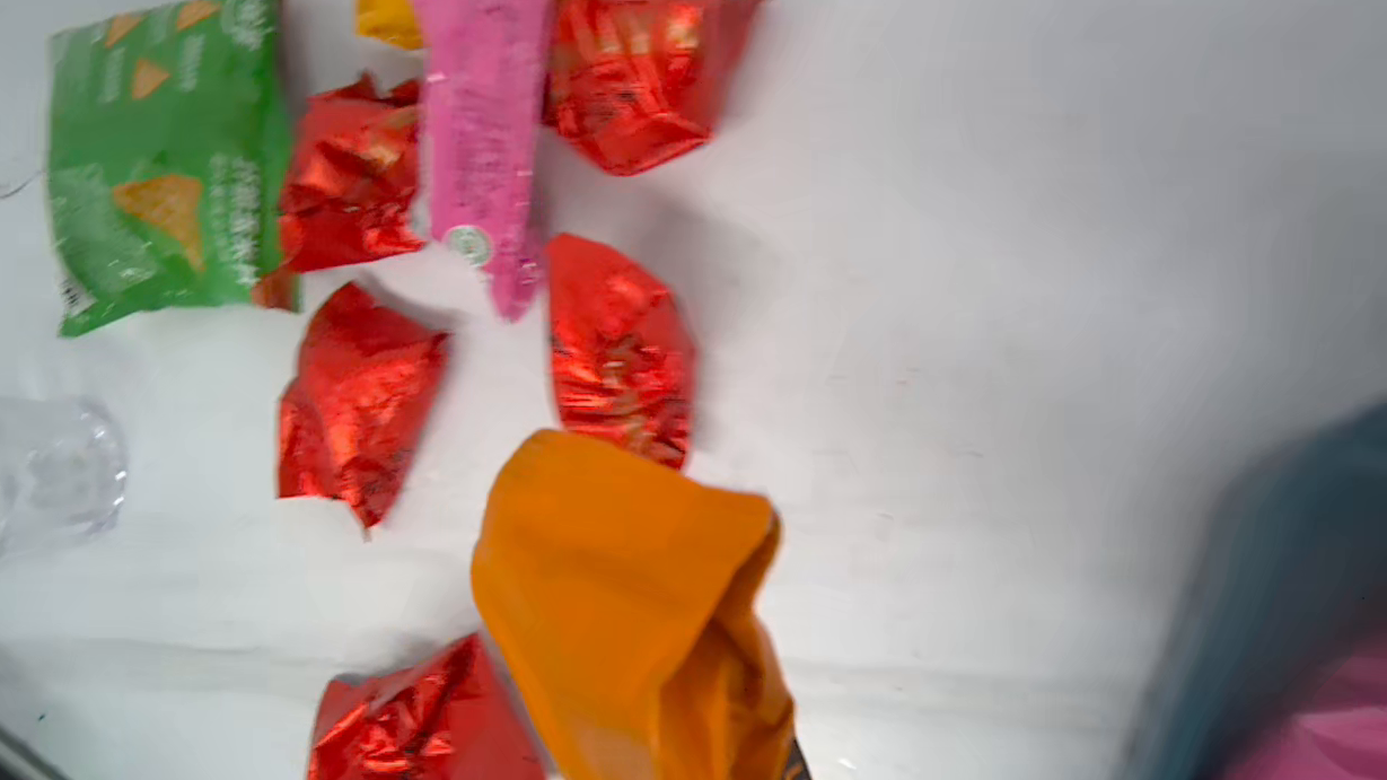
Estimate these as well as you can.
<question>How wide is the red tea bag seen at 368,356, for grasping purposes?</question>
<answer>It measures about 6 centimeters.</answer>
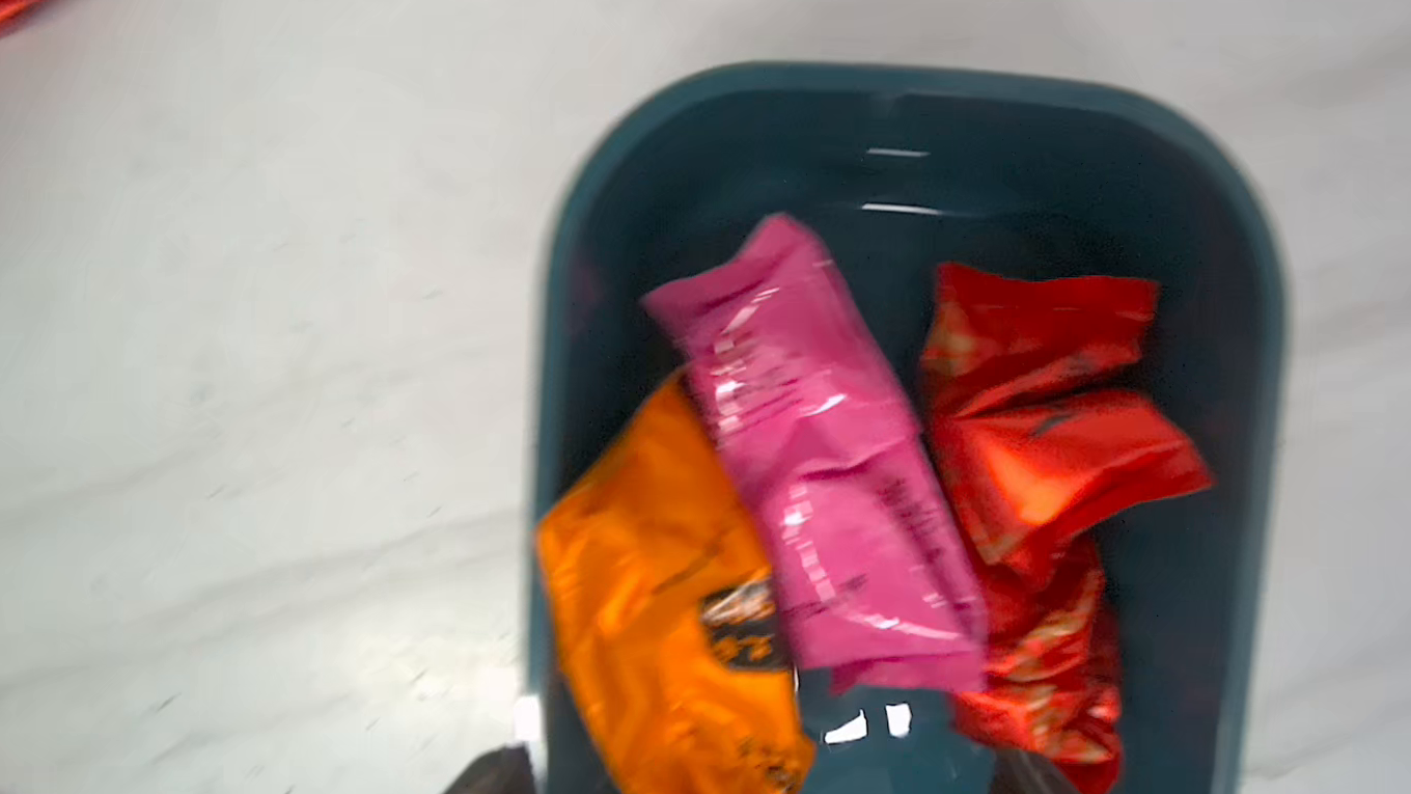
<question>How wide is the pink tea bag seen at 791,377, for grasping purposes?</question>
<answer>It measures about 4 centimeters.</answer>
